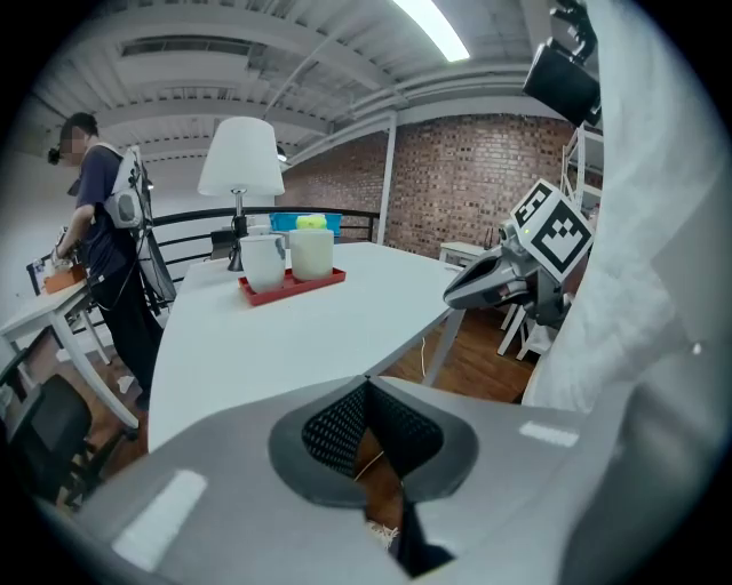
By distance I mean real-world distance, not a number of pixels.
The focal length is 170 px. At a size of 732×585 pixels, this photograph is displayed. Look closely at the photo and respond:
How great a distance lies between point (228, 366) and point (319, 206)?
4.338 m

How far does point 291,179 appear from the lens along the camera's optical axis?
14.948ft

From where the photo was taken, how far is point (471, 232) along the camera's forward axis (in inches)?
71.14

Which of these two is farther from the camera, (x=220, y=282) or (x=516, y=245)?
(x=220, y=282)

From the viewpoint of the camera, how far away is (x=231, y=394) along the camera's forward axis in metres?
0.112

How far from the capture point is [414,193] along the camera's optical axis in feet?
7.122

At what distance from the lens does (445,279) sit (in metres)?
0.450

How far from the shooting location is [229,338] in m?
0.171

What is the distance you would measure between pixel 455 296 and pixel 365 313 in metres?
0.128

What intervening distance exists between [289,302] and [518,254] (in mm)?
317

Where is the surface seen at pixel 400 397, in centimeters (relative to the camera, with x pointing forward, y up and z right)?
(7.8, -5.3, 1.8)

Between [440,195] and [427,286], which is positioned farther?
[440,195]

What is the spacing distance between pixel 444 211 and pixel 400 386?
236.7 cm

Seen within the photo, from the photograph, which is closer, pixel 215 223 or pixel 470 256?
pixel 470 256

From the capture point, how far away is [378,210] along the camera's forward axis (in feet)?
8.810

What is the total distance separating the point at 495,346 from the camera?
52.28 inches

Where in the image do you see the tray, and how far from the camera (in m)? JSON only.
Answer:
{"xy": [291, 287], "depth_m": 0.279}

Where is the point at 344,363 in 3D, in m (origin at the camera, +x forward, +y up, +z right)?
(0.164, -0.072, -0.021)
